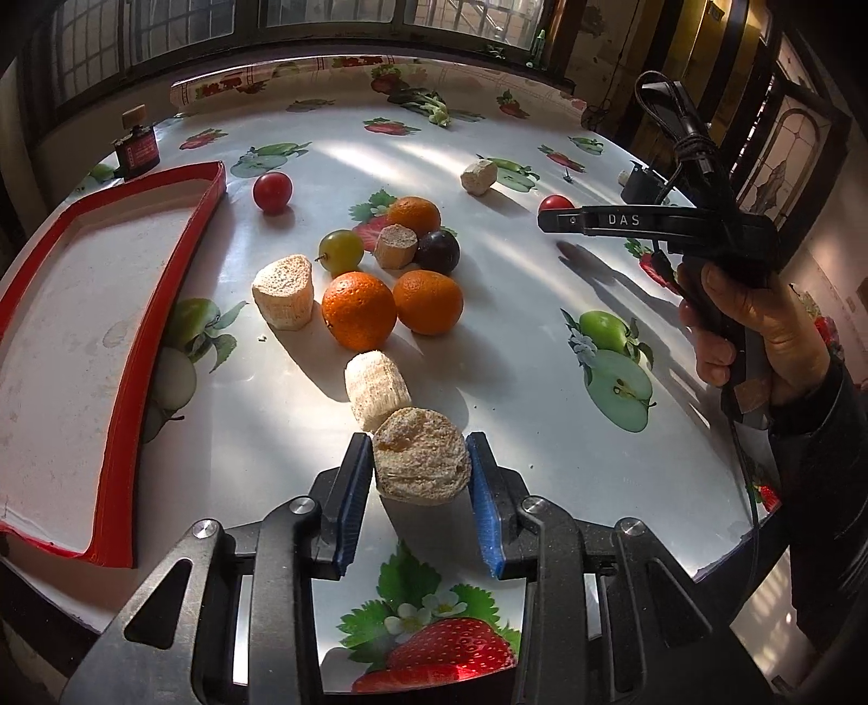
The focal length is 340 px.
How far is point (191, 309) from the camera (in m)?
0.16
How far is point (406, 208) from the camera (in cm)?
20.1
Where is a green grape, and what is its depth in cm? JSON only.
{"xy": [340, 251], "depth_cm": 17.9}
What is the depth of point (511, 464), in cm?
14.2
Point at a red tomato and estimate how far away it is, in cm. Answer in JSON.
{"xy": [273, 191], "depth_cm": 20.9}
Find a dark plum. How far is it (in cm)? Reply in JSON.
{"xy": [437, 252], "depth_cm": 19.1}
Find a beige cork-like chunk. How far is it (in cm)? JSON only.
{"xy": [421, 456], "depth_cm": 10.4}
